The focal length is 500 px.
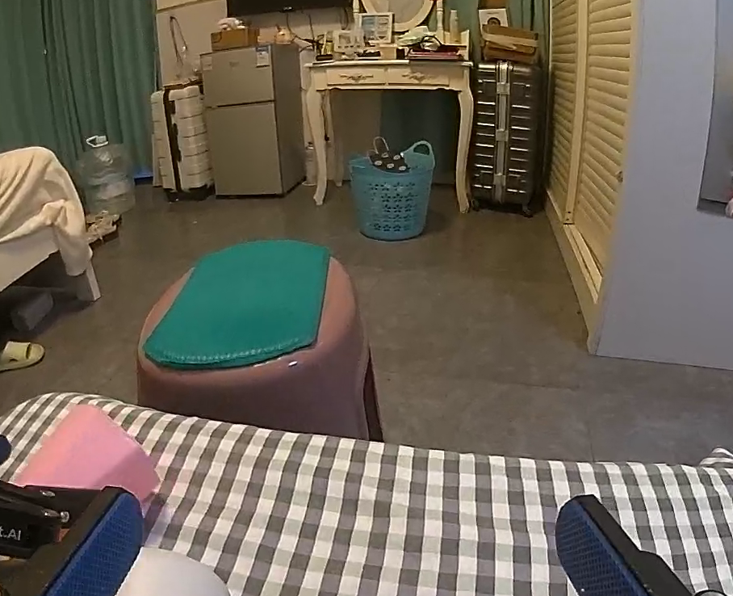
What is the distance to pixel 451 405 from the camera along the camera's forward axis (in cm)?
109.9

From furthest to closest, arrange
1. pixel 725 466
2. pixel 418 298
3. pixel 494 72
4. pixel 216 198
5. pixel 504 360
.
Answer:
1. pixel 216 198
2. pixel 494 72
3. pixel 418 298
4. pixel 504 360
5. pixel 725 466

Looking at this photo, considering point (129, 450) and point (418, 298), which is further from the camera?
point (418, 298)

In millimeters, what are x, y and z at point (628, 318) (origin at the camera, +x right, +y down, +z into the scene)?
(683, 39, 1175)

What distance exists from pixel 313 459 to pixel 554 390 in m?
0.987

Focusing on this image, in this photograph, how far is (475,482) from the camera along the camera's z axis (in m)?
0.267

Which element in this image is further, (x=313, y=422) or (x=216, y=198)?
(x=216, y=198)

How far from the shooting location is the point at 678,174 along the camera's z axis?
97.0 cm

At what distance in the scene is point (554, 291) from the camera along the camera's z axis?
5.176ft

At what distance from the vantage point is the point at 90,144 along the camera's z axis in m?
2.388

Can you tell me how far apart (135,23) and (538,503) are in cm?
339.6

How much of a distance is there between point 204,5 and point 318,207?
1.481 metres

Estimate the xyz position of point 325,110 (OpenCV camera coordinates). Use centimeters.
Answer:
(-19.8, -94.7, 238.0)

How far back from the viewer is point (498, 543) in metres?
0.227

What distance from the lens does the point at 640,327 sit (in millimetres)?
1174

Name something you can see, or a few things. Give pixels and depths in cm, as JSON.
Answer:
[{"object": "pink cup", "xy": [85, 458], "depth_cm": 21.0}]

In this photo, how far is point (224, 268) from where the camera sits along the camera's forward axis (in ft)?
2.125

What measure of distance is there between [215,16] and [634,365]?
2722 mm
